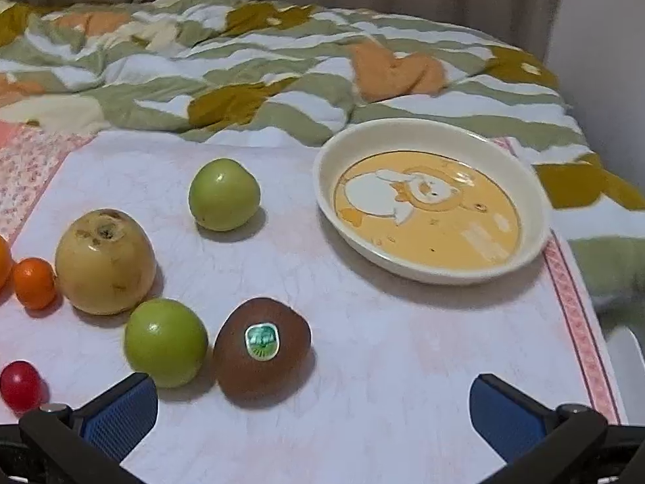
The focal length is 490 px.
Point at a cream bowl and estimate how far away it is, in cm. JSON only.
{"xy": [432, 200], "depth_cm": 41.6}
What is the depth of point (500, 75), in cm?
100.8
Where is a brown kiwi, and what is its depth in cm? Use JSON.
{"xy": [262, 350], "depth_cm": 27.1}
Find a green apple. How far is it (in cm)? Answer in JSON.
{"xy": [165, 342], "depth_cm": 26.6}
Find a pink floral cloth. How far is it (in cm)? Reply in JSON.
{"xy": [402, 402], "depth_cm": 29.2}
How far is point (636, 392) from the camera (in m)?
0.265
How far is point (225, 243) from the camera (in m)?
0.379
